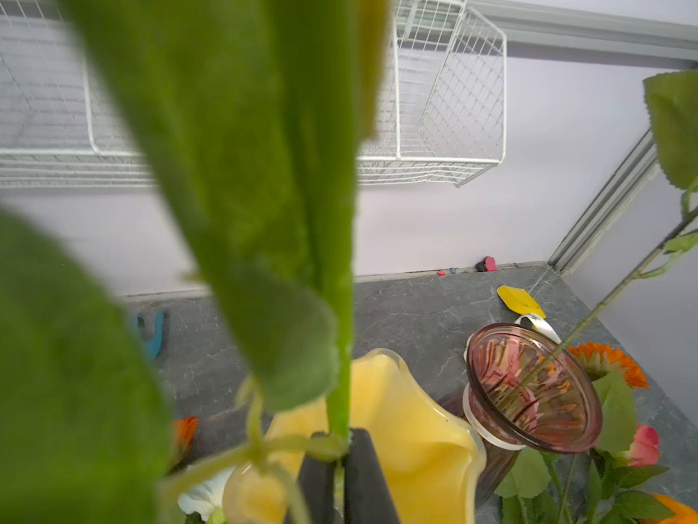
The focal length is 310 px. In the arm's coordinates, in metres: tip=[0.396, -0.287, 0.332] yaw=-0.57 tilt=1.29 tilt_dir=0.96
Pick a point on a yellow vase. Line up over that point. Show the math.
Yellow vase: at (430, 449)
Going straight down, the gripper lands at: (331, 446)
Gap right in the image ≈ 0.080 m
Gap up in the image ≈ 0.040 m
Image right, in the arm's axes = (cos(yaw), sin(yaw)) = (cos(-0.57), sin(-0.57)) = (0.842, -0.540)
Image up, in the arm's axes = (-sin(yaw), cos(yaw)) = (0.540, 0.842)
Move = gap right × image right + gap up × image up = 0.080 × (0.842, -0.540) + 0.040 × (0.540, 0.842) = (0.089, -0.010) m
New position = tip + move = (0.396, -0.287) + (0.089, -0.010) = (0.485, -0.297) m
Distance to move = √(0.089² + (-0.010)²) = 0.090 m
Lined up to begin with (within 0.02 m)? 0.090 ≥ 0.02, so no
